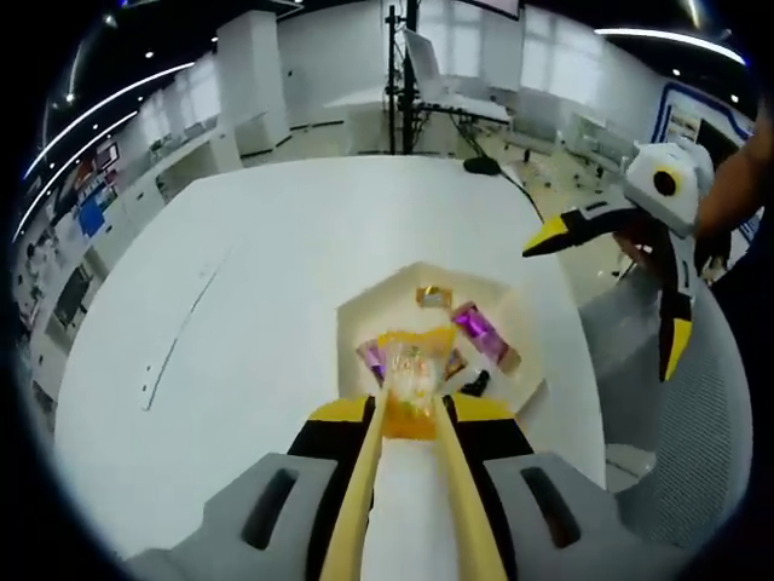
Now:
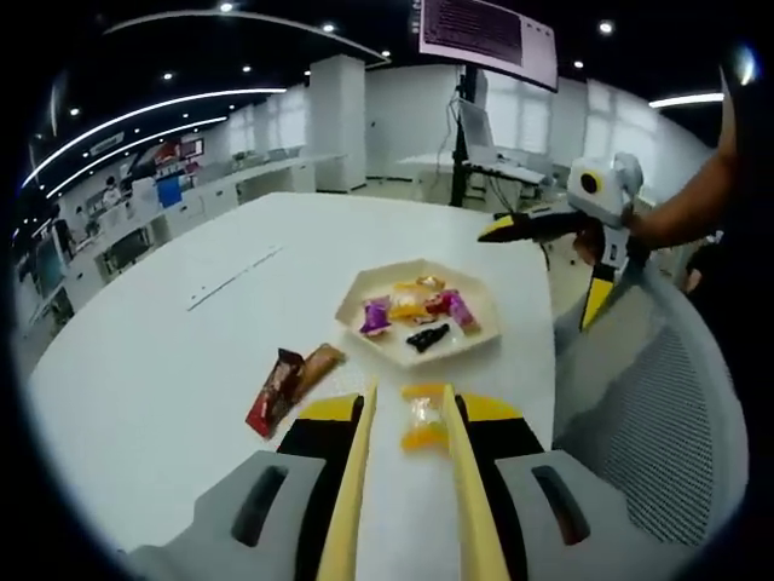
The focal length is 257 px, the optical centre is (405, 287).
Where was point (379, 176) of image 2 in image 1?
[303, 124]
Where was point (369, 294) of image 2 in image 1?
[362, 335]
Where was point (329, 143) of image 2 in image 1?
[246, 104]
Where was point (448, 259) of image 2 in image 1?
[436, 242]
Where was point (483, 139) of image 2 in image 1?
[430, 72]
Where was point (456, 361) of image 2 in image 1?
hidden
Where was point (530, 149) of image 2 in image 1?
[464, 73]
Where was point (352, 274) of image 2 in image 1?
[322, 298]
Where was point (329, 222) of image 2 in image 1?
[265, 210]
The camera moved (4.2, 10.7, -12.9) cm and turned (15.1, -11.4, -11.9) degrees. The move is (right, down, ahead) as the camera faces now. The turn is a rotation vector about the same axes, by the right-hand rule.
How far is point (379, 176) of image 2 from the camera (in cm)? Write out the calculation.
In image 1: (303, 124)
Lens distortion: too large to triangulate
Depth ≈ 469.2 cm
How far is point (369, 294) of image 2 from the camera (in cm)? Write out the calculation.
In image 1: (362, 335)
Lens distortion: small
Without the rotation = (362, 335) rotated by (-15.1, 11.4, 11.9) degrees = (395, 403)
Disparity in y = 403 − 294 = 109 px
Pixels from centre = 403 − 287 = 116 px
Depth = (focal length × move down − pixels from centre × move ahead) ÷ disparity = (257 × 10.7 − 116 × (-12.9)) ÷ 109 = (2749.9 − (-1496.4)) ÷ 109 = 4246.3 ÷ 109 = 39.0 cm
